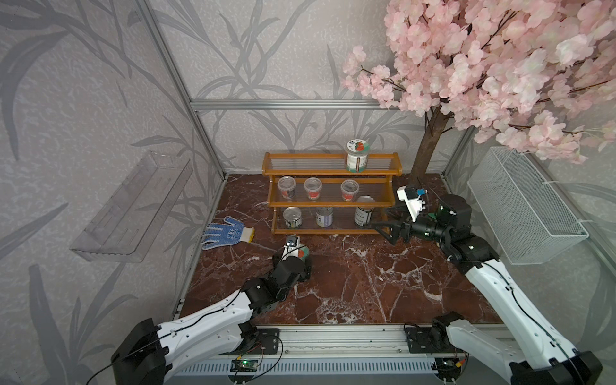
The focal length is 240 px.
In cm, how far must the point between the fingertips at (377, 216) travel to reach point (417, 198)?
13.3
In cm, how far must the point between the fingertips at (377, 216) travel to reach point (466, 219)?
22.6
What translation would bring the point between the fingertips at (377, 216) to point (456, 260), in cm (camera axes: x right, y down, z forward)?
13.3, 8.0, -17.1
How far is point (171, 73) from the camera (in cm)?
84.6
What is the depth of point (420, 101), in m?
0.661
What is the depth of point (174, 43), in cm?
80.4
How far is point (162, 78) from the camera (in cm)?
82.9
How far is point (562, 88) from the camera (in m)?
0.584
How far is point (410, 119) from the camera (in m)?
1.049
